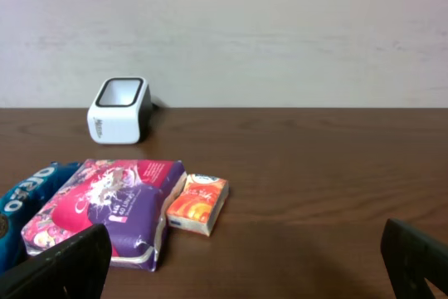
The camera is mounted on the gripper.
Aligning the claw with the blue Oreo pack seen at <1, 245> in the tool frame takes 23cm to the left and 12cm down.
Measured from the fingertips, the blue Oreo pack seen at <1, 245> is 28cm away.
